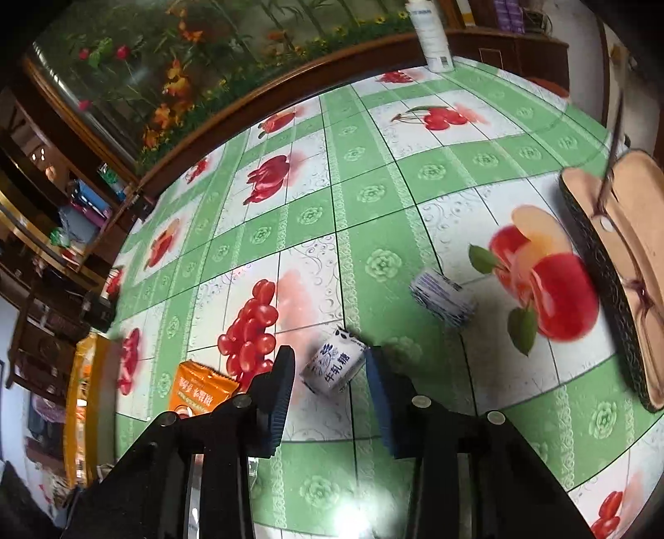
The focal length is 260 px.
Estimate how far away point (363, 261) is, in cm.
16.0
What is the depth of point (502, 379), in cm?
9.4
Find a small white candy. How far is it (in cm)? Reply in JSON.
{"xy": [334, 365], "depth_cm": 11.7}
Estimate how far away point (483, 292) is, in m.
0.117
